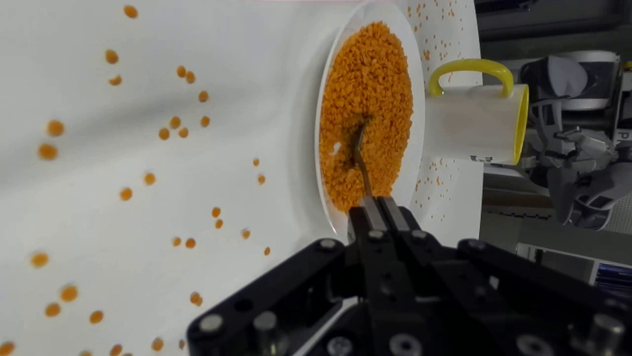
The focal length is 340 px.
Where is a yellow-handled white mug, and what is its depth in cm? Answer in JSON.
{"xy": [475, 114], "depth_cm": 33.1}
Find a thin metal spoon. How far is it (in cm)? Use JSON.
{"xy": [358, 159], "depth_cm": 23.2}
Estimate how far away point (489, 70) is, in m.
0.31
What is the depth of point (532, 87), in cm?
131.6
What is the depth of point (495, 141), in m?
0.33
